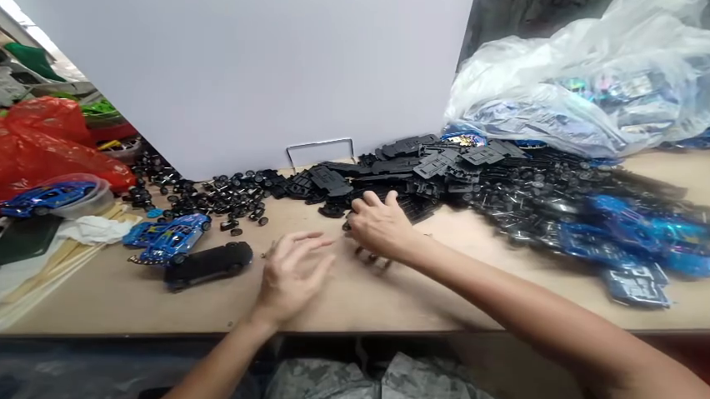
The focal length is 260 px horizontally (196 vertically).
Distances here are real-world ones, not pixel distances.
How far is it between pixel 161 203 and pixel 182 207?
0.068 metres

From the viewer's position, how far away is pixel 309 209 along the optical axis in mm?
513

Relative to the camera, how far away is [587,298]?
14.14 inches

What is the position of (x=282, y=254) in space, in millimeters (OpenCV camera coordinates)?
(-89, 91, 316)

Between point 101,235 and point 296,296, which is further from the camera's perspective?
point 101,235

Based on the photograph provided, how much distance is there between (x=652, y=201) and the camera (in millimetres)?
475

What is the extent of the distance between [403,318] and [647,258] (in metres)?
0.373

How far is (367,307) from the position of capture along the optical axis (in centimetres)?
34.9

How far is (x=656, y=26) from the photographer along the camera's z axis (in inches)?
25.59

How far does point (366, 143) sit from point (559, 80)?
51.2 cm

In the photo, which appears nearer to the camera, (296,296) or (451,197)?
(296,296)

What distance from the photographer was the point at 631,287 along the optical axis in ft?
1.191

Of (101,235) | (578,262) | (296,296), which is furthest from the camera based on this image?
(101,235)

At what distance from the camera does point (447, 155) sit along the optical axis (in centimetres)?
54.9

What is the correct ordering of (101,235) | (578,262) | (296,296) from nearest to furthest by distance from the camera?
(296,296), (578,262), (101,235)

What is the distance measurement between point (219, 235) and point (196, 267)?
0.333 feet

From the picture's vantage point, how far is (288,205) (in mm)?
527

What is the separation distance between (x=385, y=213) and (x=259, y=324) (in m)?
0.229

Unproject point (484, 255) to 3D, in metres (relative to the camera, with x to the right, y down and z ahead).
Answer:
(0.210, 0.122, 0.419)

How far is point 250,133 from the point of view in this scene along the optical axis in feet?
1.973

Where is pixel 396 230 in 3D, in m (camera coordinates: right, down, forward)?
(0.055, 0.054, 0.339)

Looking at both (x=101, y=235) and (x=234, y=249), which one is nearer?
(x=234, y=249)

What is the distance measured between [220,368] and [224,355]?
0.016 meters
